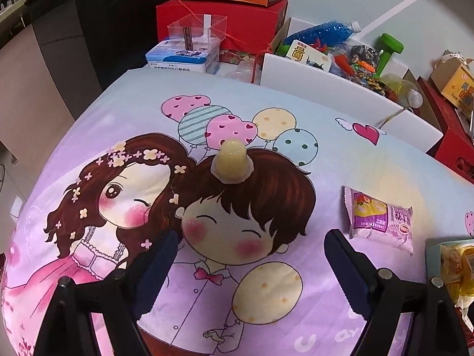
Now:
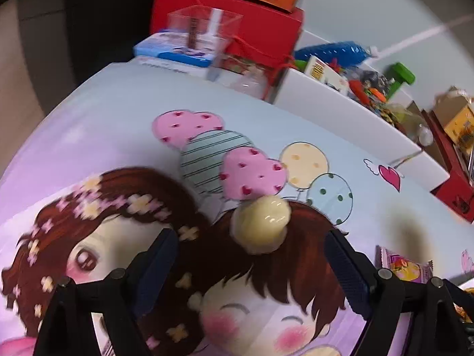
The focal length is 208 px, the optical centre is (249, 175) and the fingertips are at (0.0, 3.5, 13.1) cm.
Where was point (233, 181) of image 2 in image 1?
[214, 137]
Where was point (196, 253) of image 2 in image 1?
[185, 181]
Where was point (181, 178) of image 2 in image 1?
[179, 137]
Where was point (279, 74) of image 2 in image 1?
[260, 59]
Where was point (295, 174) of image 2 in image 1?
[264, 130]
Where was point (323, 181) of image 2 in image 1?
[289, 134]
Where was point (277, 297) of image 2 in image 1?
[239, 214]
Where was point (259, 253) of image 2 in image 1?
[229, 183]
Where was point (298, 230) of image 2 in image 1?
[262, 169]
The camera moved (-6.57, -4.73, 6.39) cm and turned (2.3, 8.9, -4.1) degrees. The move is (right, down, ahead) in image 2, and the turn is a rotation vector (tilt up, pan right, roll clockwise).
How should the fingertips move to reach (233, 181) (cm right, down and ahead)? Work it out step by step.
Same point in image 1: (214, 137)
Lens distortion: small
Without the rotation = (214, 137) rotated by (-2.3, -8.9, 4.1) degrees = (183, 141)
Disparity in x = 183 − 233 = -50 px
Pixels from centre = 183 − 249 = -66 px
Depth = (focal length × move right − pixels from centre × move ahead) / disparity = (208 × (-6.57) − (-66) × 6.39) / (-50) = (-1366.56 − (-421.74)) / (-50) = -944.82 / (-50) = 18.9 cm
Right of the camera = (x − centre x) × depth / focal length = (233 − 249) × 18.9 / 208 = -1.5 cm
Down from the camera = (y − centre y) × depth / focal length = (181 − 175) × 18.9 / 208 = 0.5 cm
Offset = (right, down, depth) − fingertips = (-1.5, 0.5, 18.9) − (0.0, 3.5, 13.1) = (-1.5, -3.0, 5.8) cm
Between the fingers? no
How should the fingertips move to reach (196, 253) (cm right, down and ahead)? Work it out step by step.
Same point in image 1: (185, 181)
Lens distortion: too large to triangulate
Depth ≈ 13.9 cm
Right of the camera ≈ -3.8 cm
Down from the camera ≈ 5.6 cm
Offset = (right, down, depth) − fingertips = (-3.8, 5.6, 13.9) − (0.0, 3.5, 13.1) = (-3.8, 2.1, 0.8) cm
Between the fingers? no
